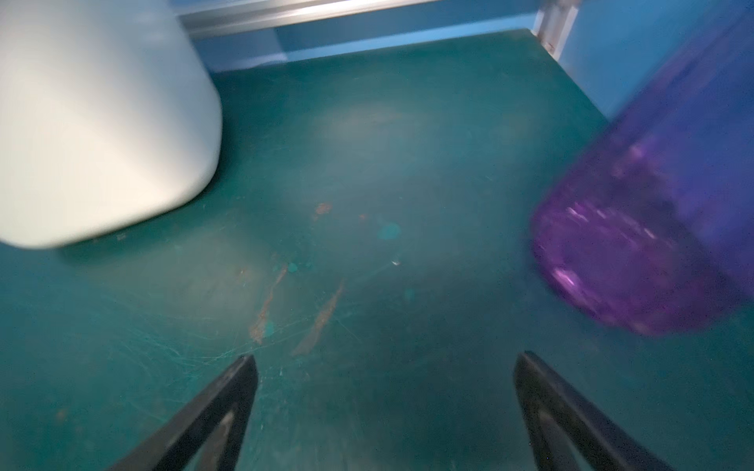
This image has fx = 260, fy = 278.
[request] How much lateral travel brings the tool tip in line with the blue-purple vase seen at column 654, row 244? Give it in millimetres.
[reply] right: 123 millimetres
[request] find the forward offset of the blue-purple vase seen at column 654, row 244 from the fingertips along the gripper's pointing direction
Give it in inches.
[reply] 1.4 inches
